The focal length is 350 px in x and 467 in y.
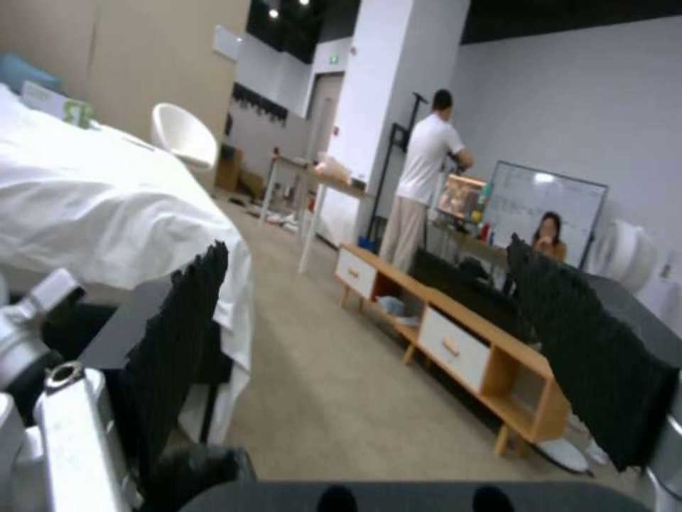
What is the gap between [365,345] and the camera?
2293 mm

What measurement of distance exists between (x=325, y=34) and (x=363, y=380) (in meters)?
6.50

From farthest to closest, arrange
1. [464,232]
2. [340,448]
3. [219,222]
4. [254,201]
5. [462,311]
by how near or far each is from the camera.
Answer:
[254,201] > [464,232] > [462,311] > [340,448] > [219,222]

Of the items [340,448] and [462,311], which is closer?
[340,448]

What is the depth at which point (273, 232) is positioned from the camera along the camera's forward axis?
15.001 ft

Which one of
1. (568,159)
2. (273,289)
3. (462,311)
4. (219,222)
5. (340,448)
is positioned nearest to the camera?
(219,222)

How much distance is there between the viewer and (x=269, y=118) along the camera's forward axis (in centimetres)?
644.8

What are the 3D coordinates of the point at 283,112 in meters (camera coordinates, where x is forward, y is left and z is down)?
(6.549, 1.099, -2.056)

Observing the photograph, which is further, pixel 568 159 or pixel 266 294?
pixel 568 159

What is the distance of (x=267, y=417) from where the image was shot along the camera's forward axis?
1.30 meters

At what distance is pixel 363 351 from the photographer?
2.19m

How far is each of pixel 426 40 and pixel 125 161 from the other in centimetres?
443.5

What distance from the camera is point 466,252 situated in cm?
365.0

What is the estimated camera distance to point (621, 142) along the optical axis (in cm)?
403.9

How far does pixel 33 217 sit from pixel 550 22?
236.58 inches

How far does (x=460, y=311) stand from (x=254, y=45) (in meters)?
5.99

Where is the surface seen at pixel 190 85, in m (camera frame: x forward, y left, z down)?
(3.675, 1.610, -1.368)

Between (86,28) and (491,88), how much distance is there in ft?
17.29

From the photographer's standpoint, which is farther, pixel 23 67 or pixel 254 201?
pixel 254 201

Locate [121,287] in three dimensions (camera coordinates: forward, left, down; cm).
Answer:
(78.7, 50.2, 5.3)

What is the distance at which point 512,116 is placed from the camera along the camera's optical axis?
5.12m

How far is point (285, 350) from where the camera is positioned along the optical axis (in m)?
1.83

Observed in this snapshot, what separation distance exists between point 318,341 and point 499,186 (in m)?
4.01
